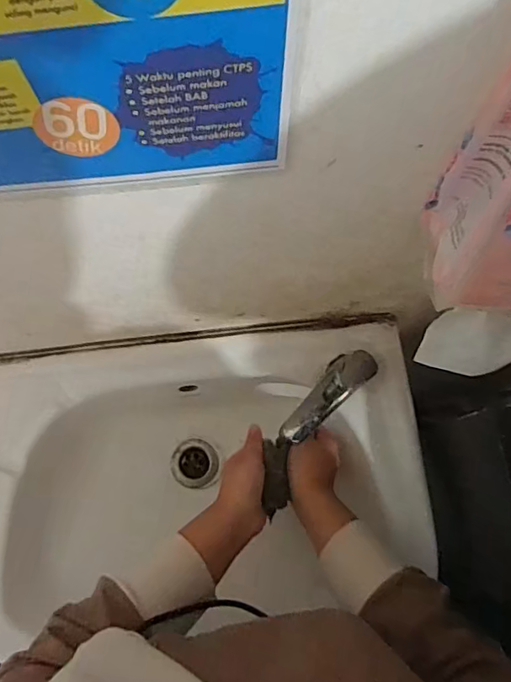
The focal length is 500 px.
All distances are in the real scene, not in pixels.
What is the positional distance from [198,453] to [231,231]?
432 mm

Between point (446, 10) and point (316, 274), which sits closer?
point (446, 10)

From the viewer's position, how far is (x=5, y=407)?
0.570 m

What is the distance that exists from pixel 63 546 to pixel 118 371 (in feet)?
0.727

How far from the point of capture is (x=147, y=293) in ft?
1.460

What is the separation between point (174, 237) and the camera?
350mm

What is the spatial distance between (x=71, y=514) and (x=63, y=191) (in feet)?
1.516

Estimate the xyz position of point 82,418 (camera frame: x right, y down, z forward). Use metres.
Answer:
(-0.217, 0.096, 0.618)

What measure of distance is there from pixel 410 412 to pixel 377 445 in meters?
0.053

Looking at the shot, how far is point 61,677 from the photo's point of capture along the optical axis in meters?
0.290

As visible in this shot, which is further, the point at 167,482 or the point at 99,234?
the point at 167,482

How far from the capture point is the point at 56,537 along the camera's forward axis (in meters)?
0.599

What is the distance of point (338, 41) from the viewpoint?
0.699 ft

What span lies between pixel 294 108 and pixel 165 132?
0.212ft

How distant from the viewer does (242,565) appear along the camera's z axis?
63.7 cm

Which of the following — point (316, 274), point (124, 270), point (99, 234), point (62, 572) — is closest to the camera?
point (99, 234)

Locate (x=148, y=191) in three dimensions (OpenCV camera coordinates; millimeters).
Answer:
(-64, -89, 295)

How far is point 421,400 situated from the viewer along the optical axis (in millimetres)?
573

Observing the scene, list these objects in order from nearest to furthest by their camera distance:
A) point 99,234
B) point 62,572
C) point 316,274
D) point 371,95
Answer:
point 371,95
point 99,234
point 316,274
point 62,572

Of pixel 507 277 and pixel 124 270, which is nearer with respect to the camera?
pixel 507 277

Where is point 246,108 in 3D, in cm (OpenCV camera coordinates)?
(-0.5, -11.2, 24.0)

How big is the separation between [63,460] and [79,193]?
41.9cm

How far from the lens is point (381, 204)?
0.346 metres
